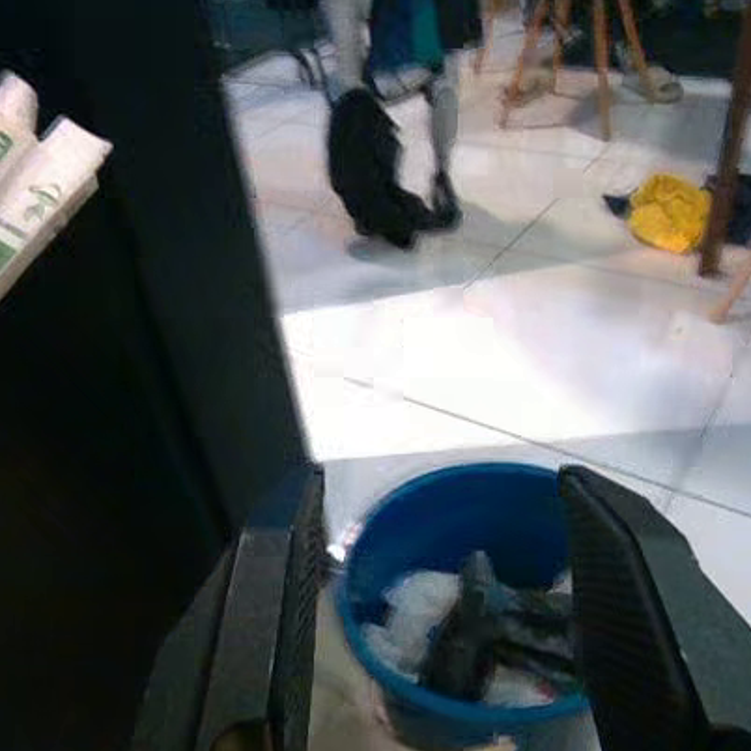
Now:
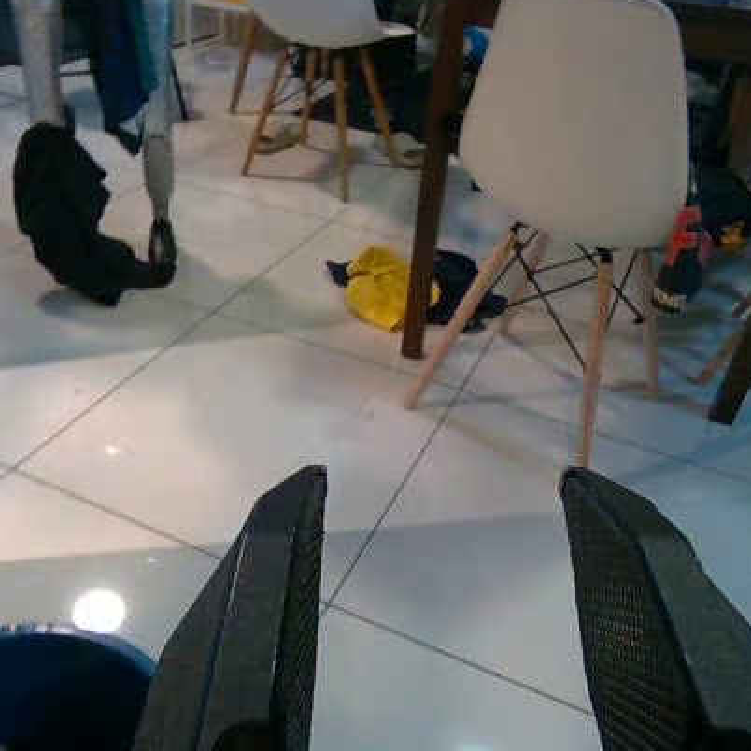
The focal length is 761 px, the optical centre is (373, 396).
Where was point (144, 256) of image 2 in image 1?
[431, 206]
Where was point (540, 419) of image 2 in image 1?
out of view
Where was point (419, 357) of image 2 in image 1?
[716, 276]
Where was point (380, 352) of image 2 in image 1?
[675, 273]
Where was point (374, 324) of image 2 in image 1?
[663, 248]
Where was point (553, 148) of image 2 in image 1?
out of view
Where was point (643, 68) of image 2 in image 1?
out of view
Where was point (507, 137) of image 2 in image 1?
out of view
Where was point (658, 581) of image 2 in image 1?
on the gripper
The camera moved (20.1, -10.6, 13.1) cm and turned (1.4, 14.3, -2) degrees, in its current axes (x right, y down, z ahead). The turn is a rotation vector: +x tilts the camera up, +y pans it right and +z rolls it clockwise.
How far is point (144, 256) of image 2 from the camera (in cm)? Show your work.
In image 1: (431, 206)
Lens distortion: small
Without the rotation = (431, 206) rotated by (-1.4, -14.3, 2) degrees = (246, 223)
Disparity in x = 246 − 144 = 102 px
Pixels from centre = 246 − 373 = -127 px
Depth = (focal length × move right − pixels from centre × move ahead) / disparity = (761 × 20.1 − (-127) × 13.1) / 102 = (15296.1 − (-1663.7)) / 102 = 16959.8 / 102 = 166.3 cm
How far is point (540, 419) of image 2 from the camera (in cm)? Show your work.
In image 1: out of view, so can't triangulate
Depth ≈ 133.8 cm
